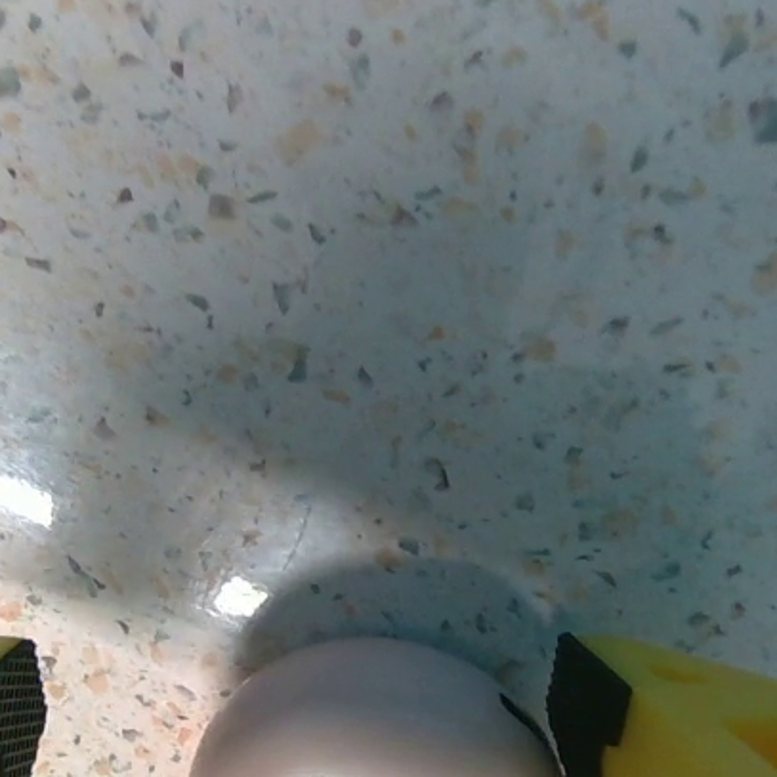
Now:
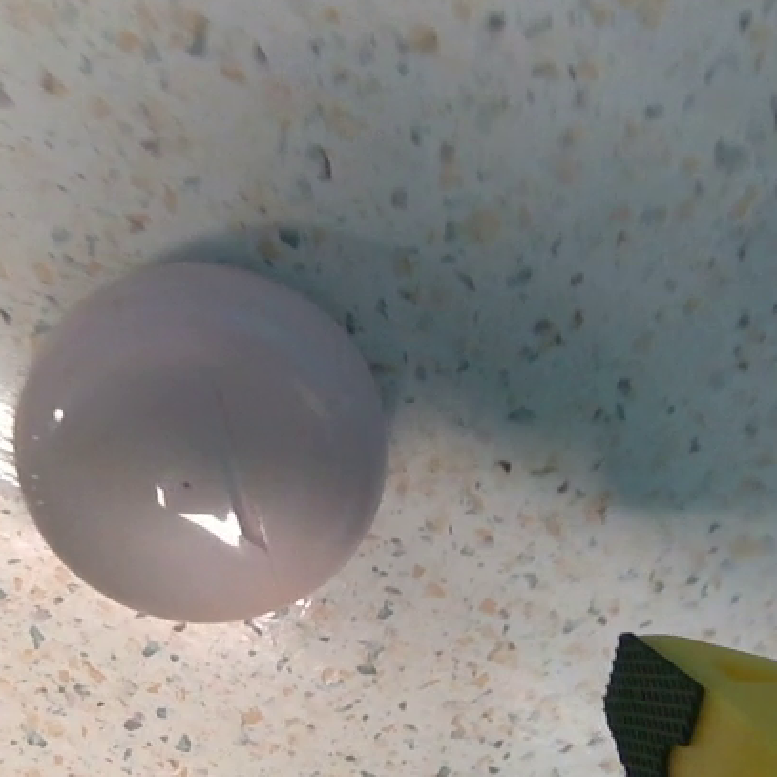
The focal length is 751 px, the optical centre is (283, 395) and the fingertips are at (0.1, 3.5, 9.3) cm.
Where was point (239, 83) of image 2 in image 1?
[344, 403]
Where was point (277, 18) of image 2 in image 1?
[380, 340]
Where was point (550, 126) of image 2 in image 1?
[690, 421]
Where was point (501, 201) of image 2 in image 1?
[639, 499]
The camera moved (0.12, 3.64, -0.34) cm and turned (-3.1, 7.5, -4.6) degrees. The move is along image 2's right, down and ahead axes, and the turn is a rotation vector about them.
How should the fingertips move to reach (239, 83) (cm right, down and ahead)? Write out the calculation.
Match in image 1: (344, 403)
Lens distortion: small
Without the rotation = (344, 403) rotated by (3.1, -7.5, 4.6) degrees = (246, 363)
Shift in y = 363 - 83 = 280 px
Pixels from centre = 363 - 395 = -32 px
Depth = (focal length * move down - pixels from centre * move ahead) / shift = (751 * 3.64 - (-32) * (-0.34)) / 280 = (2733.64 - 10.88) / 280 = 2722.76 / 280 = 9.7 cm
Right of the camera = (x - centre x) * depth / focal length = (239 - 283) * 9.7 / 751 = -0.6 cm
Down from the camera = (y - centre y) * depth / focal length = (83 - 395) * 9.7 / 751 = -4.0 cm
From the fingertips = (right, down, depth) - fingertips = (-0.6, -4.0, 9.7) - (0.1, 3.5, 9.3) = (-0.7, -7.5, 0.4) cm
Between the fingers? no
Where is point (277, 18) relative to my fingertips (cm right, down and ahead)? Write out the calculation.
Match in image 1: (380, 340)
Lens distortion: small
Without the rotation = (380, 340) rotated by (3.1, -7.5, 4.6) degrees = (287, 304)
Shift in y = 304 - 18 = 286 px
Pixels from centre = 304 - 395 = -91 px
Depth = (focal length * move down - pixels from centre * move ahead) / shift = (751 * 3.64 - (-91) * (-0.34)) / 286 = (2733.64 - 30.94) / 286 = 2702.7 / 286 = 9.4 cm
Right of the camera = (x - centre x) * depth / focal length = (277 - 283) * 9.4 / 751 = -0.1 cm
Down from the camera = (y - centre y) * depth / focal length = (18 - 395) * 9.4 / 751 = -4.7 cm
From the fingertips = (right, down, depth) - fingertips = (-0.1, -4.7, 9.4) - (0.1, 3.5, 9.3) = (-0.2, -8.2, 0.1) cm
Between the fingers? no
